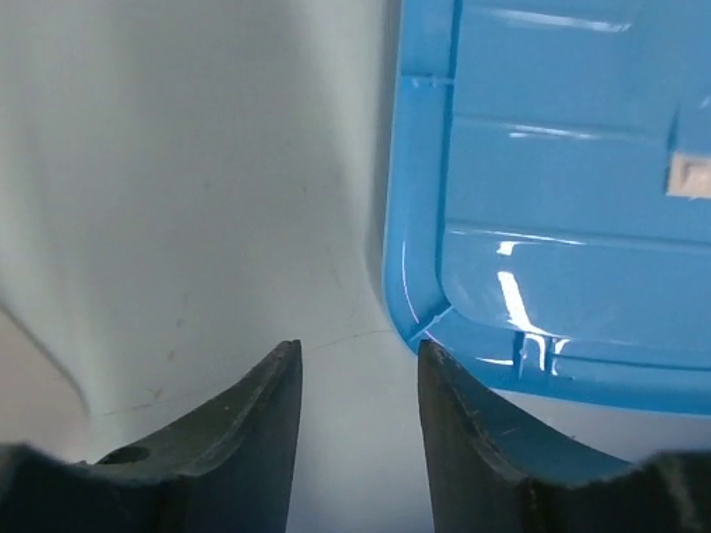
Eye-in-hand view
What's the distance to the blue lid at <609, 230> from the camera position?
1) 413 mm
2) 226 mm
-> 2) 226 mm
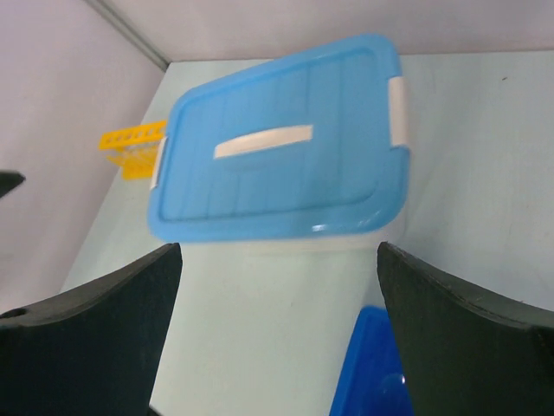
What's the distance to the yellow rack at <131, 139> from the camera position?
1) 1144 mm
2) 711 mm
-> 2) 711 mm
